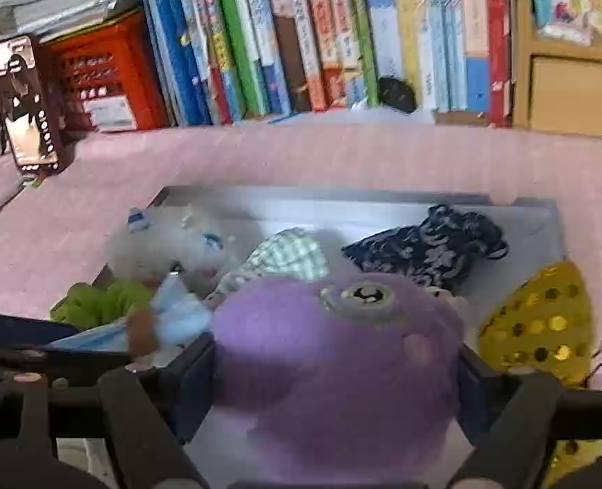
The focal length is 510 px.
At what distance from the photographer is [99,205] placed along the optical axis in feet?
1.512

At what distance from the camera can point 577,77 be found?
1.223 ft

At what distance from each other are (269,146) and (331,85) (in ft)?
0.316

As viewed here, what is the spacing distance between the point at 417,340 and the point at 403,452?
26mm

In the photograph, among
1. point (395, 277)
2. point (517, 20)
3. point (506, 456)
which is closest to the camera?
point (506, 456)

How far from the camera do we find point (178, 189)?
0.403 metres

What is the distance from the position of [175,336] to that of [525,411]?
15.1 cm

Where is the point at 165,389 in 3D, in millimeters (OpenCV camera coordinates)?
(-27, 29, 97)

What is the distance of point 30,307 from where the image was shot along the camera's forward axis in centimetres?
37.4

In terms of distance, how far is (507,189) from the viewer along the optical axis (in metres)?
0.377

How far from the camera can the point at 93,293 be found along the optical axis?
0.296 metres

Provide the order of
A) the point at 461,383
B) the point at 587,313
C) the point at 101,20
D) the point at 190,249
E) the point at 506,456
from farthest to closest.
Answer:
the point at 101,20 → the point at 190,249 → the point at 587,313 → the point at 461,383 → the point at 506,456

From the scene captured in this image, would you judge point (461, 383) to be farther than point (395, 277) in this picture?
No

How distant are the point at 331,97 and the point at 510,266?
287mm

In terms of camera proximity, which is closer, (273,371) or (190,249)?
(273,371)

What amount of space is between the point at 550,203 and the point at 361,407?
0.268 meters

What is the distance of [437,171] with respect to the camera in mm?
409

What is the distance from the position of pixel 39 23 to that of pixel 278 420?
531mm

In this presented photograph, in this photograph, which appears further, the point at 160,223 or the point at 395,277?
the point at 160,223

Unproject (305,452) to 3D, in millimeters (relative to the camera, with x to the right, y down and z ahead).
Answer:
(1, 47, 110)

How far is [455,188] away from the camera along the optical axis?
1.279 ft

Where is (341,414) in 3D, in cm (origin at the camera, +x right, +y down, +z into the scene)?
(0.8, 3.7, 10.8)

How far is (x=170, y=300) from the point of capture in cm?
20.8
